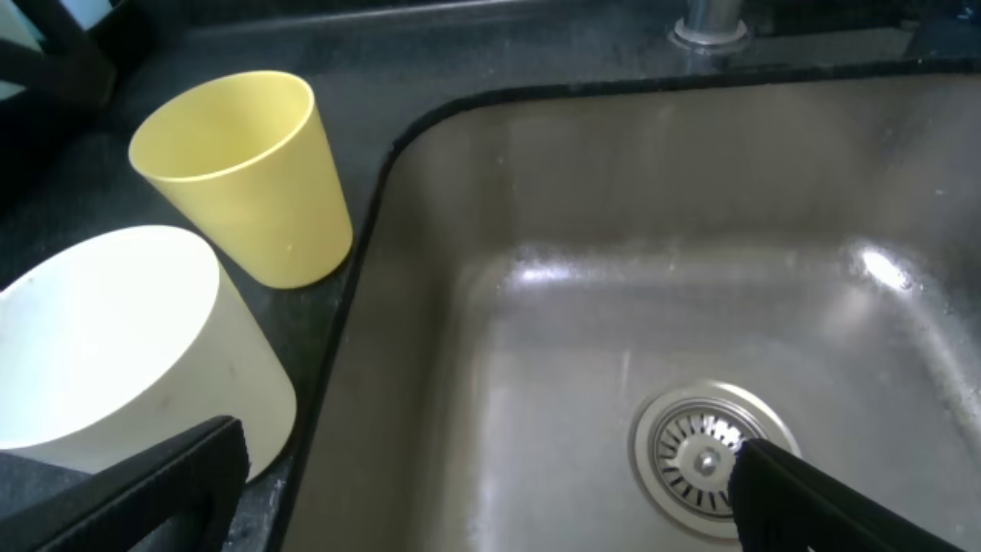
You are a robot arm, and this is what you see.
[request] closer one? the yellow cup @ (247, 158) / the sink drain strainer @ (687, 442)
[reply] The yellow cup is in front.
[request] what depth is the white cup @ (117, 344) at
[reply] That's 0.143m.
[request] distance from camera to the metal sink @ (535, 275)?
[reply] I'd say 0.474m.
